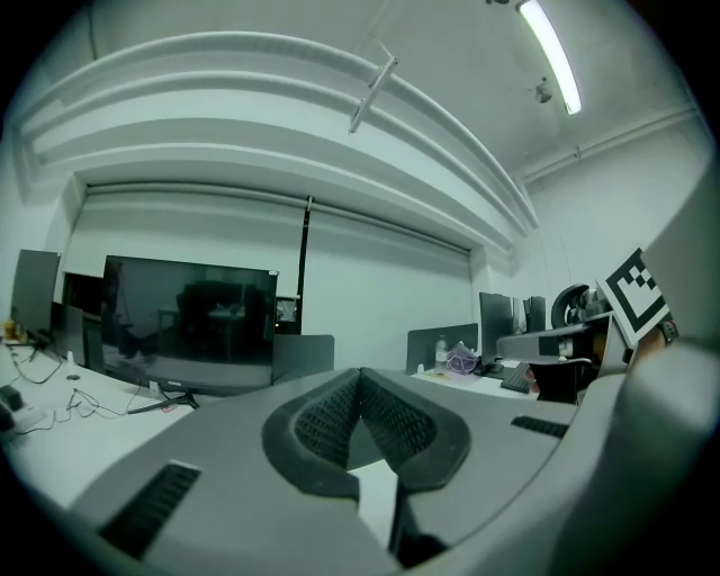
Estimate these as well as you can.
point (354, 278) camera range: 44 in
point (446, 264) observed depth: 62 in
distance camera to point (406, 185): 45 in
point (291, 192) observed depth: 38 in
